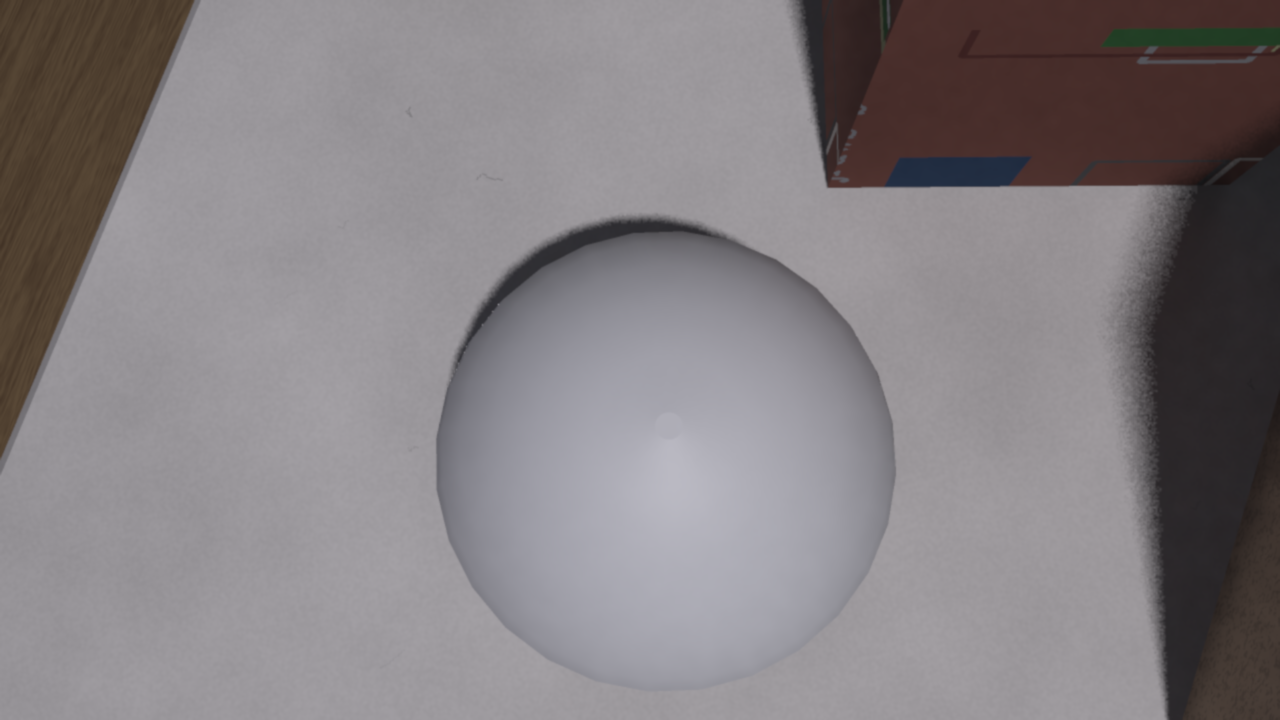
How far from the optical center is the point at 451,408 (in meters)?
0.203

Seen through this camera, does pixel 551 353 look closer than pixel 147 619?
Yes

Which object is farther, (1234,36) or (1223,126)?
(1223,126)

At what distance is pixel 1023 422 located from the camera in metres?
0.250

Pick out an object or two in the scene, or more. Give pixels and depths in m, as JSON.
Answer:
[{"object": "ball", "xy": [665, 461], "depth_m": 0.182}]

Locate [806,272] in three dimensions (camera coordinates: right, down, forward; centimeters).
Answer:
(2.9, -1.5, 25.5)

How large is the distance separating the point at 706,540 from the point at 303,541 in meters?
0.091

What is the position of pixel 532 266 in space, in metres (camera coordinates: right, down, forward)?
(-0.019, -0.016, 0.255)

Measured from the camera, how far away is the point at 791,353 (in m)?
0.191

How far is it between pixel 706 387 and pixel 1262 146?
0.370 feet

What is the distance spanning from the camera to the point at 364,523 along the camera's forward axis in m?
0.247

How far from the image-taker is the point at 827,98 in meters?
0.257

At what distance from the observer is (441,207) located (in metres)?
0.258

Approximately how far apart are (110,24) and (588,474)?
45.85 inches

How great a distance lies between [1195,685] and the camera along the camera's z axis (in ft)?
0.788

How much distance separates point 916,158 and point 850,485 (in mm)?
72

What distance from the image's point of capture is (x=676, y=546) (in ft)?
0.601

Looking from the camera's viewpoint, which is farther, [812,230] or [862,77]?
[812,230]
